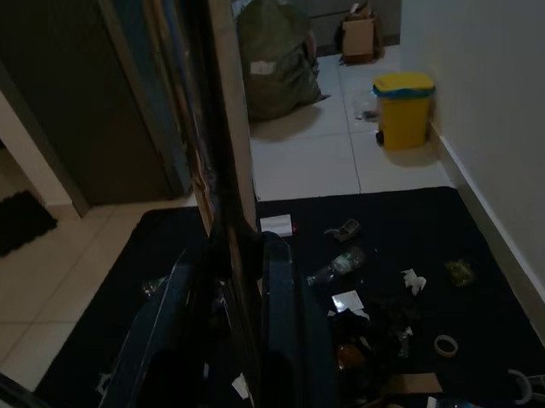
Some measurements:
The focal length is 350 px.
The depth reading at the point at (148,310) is 3.0 inches.
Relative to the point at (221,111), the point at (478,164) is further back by 38.0 inches.
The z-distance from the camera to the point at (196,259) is 3.8 inches.
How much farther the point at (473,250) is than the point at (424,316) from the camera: 5.1 inches.
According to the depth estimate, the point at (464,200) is 45.5 inches from the camera.
